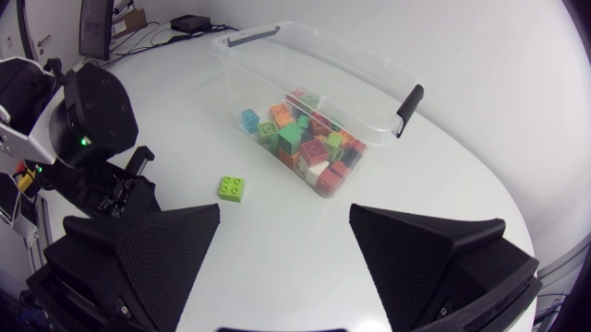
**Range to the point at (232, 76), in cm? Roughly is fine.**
about 30 cm

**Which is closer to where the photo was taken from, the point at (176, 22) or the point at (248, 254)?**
the point at (248, 254)

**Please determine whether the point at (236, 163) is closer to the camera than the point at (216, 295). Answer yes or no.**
no

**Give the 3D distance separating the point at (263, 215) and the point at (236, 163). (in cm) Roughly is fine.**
about 10 cm

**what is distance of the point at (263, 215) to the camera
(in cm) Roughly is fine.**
about 29 cm

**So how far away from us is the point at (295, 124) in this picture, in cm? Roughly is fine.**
about 26 cm

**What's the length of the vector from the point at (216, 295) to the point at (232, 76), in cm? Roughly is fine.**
about 31 cm

